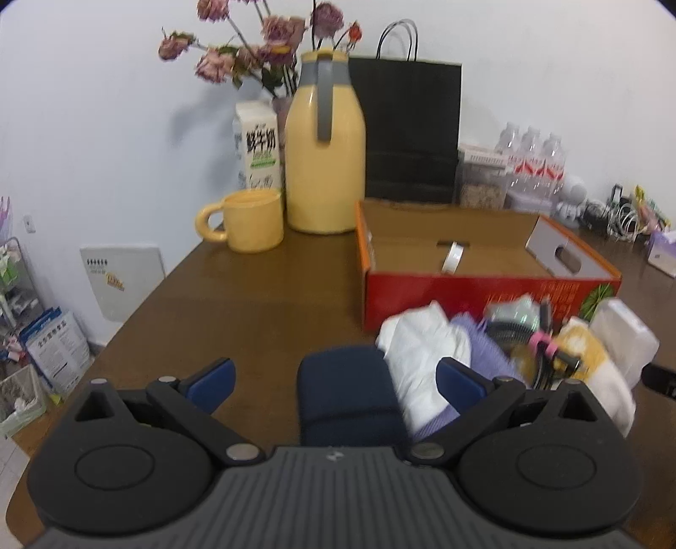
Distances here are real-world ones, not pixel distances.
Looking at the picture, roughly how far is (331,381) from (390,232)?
0.320m

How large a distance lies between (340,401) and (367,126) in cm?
53.9

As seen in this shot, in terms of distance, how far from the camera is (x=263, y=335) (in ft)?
1.000

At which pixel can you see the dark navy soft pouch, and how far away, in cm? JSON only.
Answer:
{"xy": [349, 395], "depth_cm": 20.1}

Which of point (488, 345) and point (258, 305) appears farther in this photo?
point (258, 305)

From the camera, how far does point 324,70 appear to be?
37.0 cm

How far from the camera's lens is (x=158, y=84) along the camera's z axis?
62.1 centimetres

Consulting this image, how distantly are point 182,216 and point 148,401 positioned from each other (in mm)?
854

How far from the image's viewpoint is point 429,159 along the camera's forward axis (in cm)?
57.6

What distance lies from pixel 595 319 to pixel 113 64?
1.190m

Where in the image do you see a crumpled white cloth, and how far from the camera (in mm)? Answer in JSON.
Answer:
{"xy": [423, 346], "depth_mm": 238}

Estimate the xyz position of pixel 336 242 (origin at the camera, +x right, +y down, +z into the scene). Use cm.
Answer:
(0.1, -6.3, 49.8)

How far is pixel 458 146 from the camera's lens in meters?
0.582

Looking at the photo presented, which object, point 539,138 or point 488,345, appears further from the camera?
point 539,138

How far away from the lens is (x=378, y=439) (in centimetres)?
17.2

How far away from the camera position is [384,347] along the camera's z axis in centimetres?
26.5

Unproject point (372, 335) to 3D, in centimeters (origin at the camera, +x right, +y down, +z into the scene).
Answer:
(3.5, 5.2, 30.6)

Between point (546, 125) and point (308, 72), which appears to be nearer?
point (308, 72)

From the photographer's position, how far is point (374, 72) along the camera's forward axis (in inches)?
20.20
